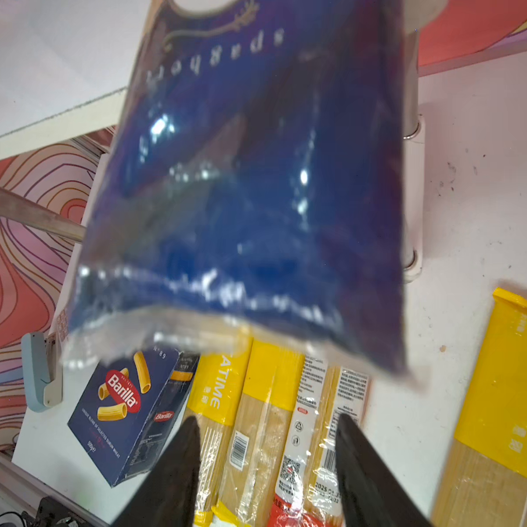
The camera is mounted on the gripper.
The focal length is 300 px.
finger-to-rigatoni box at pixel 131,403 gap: 42.0cm.
